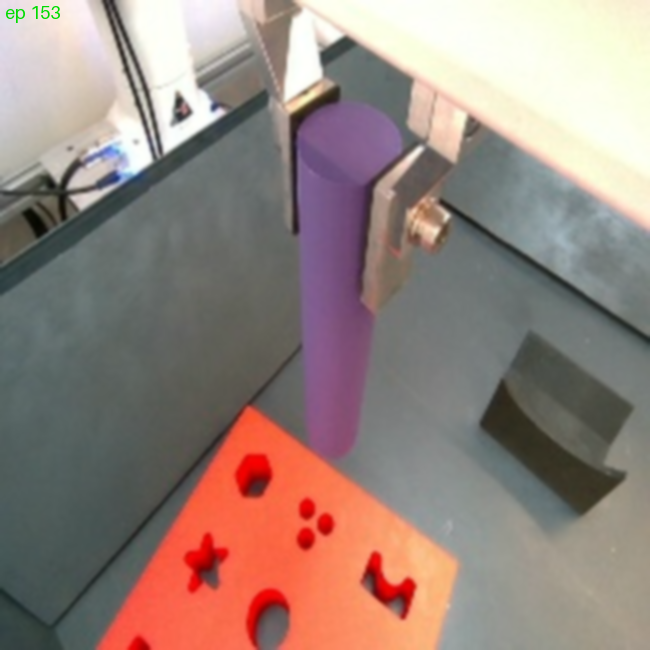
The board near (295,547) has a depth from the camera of 35.0 centimetres.
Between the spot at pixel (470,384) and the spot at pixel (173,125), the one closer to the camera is the spot at pixel (470,384).
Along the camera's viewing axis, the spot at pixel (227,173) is 45.1 centimetres out.
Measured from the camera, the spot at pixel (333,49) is 54.4 centimetres away.
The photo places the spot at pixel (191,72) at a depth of 57.1 centimetres.
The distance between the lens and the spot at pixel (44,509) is 35.8 centimetres.
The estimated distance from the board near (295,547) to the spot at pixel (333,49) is 47.6 centimetres.
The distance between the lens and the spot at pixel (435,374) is 49.0 centimetres.
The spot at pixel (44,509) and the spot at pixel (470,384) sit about 45.9 centimetres from each other.
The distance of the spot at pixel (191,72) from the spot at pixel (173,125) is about 6.6 centimetres.
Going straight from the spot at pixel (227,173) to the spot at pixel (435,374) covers 30.6 centimetres.
